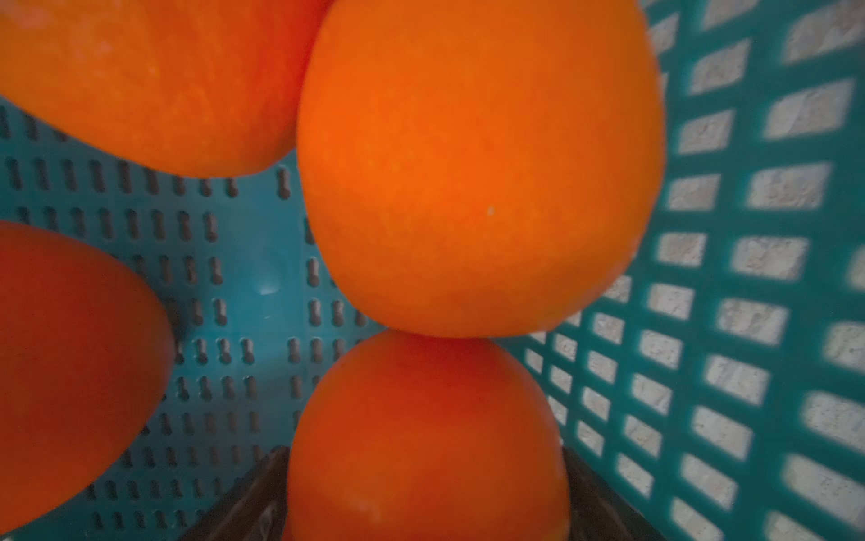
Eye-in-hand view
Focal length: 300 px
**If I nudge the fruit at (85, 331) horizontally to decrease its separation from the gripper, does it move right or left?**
right

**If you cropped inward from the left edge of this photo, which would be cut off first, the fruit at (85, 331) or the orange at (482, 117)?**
the fruit

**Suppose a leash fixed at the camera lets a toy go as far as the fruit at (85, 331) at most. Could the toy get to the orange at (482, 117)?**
yes

